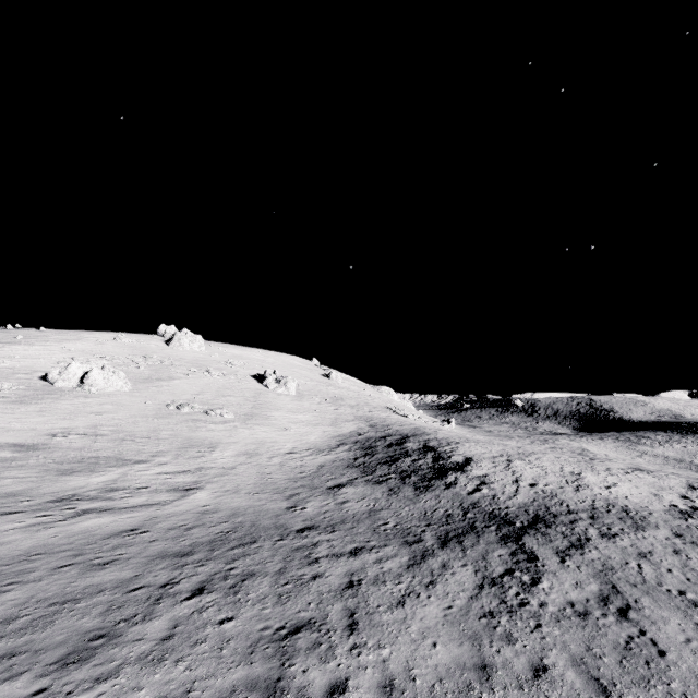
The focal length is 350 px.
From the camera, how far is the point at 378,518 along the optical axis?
1538cm

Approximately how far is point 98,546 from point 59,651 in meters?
5.49

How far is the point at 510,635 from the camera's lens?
802 centimetres

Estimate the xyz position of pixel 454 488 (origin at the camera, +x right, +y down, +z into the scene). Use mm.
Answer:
(5913, 7813, 19609)

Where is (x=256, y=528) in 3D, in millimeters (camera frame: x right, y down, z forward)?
(-3689, 7181, 13969)

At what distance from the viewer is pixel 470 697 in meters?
6.32

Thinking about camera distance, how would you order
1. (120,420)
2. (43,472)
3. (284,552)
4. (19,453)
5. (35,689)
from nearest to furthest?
(35,689) < (284,552) < (43,472) < (19,453) < (120,420)

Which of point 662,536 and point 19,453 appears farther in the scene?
point 19,453

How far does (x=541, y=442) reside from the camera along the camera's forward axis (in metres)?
57.9

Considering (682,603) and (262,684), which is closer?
(262,684)

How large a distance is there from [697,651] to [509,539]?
582cm

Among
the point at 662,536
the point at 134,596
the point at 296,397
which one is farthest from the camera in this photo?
the point at 296,397

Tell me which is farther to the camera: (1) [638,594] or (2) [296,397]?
(2) [296,397]

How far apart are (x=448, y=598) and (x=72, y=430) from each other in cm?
2832

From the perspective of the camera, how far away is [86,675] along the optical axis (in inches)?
257

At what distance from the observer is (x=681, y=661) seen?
23.8 ft

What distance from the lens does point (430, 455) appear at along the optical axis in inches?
1087

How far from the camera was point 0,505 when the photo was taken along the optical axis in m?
14.9

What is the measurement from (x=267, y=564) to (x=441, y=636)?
18.4 feet

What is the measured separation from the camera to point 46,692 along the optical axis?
20.2ft

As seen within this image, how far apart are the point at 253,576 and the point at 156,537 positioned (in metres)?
4.98

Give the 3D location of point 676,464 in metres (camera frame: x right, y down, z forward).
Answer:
(47.25, 16.59, 50.31)

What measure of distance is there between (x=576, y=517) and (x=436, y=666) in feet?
37.4
